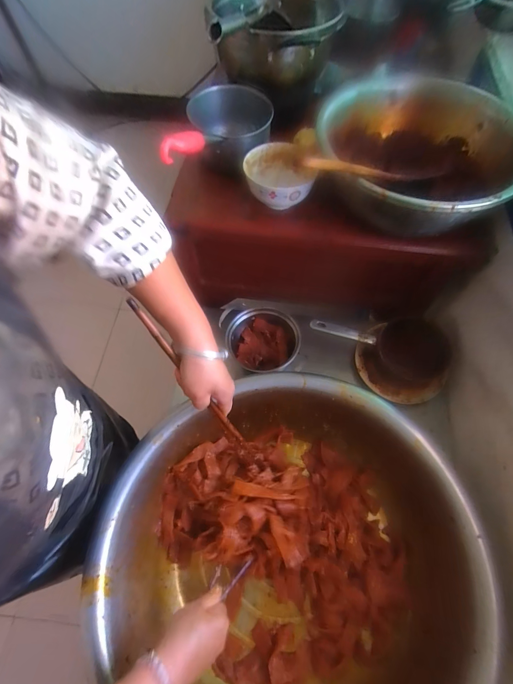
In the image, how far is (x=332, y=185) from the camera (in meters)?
0.544

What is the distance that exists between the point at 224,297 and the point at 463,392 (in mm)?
583

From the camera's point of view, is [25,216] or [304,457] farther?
[304,457]

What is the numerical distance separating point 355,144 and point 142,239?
1.840ft

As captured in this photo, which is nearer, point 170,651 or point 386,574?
point 170,651

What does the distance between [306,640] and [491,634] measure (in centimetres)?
28.1

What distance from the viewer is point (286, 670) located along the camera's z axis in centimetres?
45.0

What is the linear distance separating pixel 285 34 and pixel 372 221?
363mm

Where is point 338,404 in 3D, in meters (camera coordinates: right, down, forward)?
(0.144, 0.112, 0.532)

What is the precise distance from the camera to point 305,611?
19.61 inches

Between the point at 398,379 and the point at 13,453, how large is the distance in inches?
26.40

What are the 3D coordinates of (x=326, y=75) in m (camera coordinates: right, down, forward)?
(0.170, -0.634, 0.829)

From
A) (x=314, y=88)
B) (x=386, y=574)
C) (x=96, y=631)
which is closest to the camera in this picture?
(x=96, y=631)

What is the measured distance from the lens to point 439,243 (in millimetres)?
578

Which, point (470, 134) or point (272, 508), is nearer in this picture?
point (272, 508)

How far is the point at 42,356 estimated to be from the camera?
22.9 cm

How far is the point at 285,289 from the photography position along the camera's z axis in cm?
75.1

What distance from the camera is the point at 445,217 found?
0.496 m

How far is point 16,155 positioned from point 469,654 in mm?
708

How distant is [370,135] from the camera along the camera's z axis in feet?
2.249

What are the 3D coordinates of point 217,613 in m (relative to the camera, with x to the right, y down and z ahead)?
(-0.051, 0.366, 0.386)

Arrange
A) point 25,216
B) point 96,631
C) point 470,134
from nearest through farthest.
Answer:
point 25,216
point 96,631
point 470,134

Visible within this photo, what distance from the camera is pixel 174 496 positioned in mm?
550
